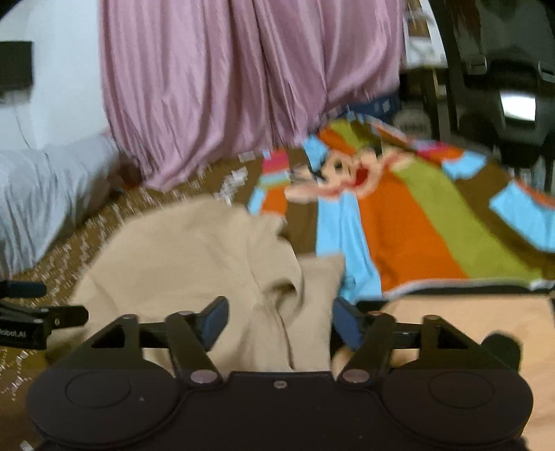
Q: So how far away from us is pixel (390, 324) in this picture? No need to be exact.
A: Close to 0.08 m.
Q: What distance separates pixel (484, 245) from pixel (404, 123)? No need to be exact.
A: Estimated: 0.86 m.
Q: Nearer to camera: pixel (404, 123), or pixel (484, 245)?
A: Pixel (484, 245).
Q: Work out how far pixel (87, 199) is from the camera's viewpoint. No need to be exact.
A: Somewhere near 0.79 m.
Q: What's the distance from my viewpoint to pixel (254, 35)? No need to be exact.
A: Estimated at 0.91 m.
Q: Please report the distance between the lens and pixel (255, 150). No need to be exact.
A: 1.18 m or so.
